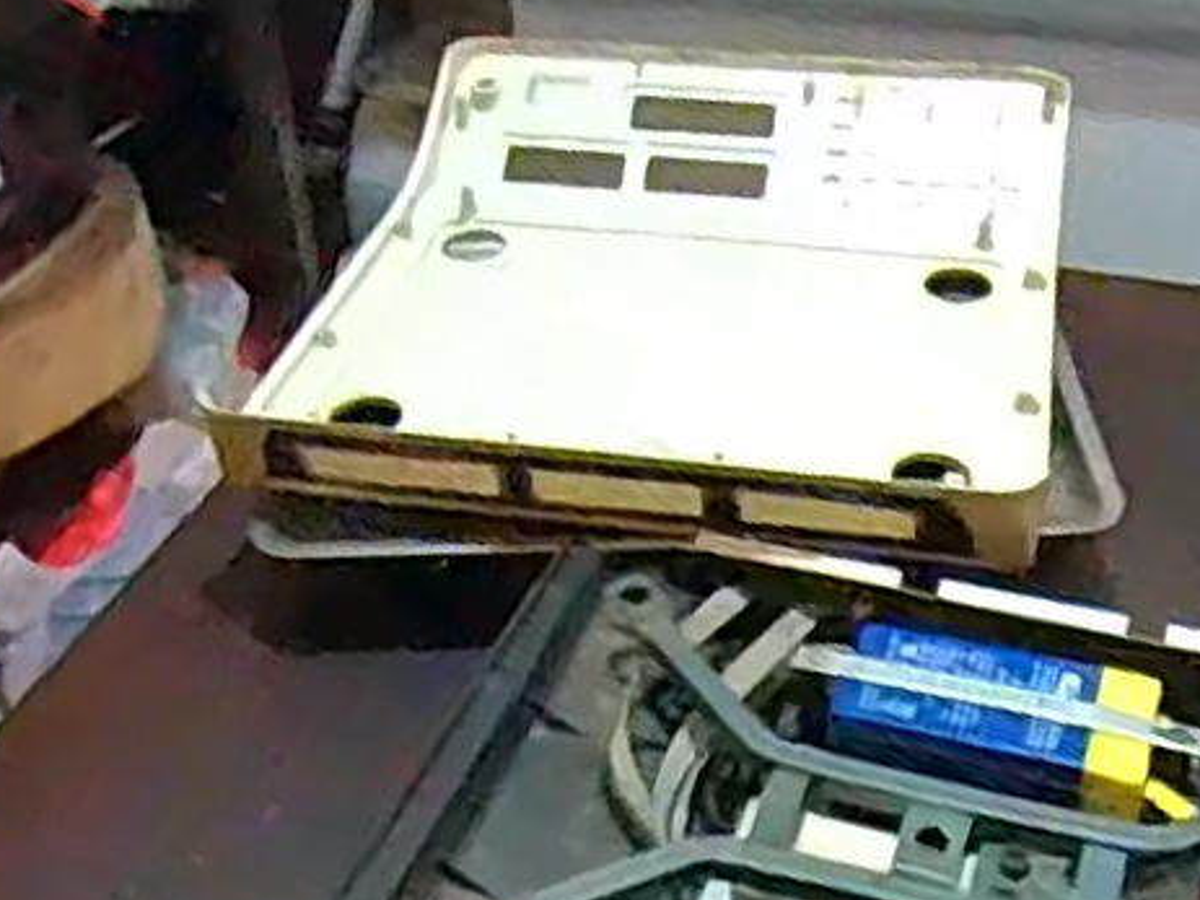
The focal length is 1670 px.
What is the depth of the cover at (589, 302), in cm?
76.7
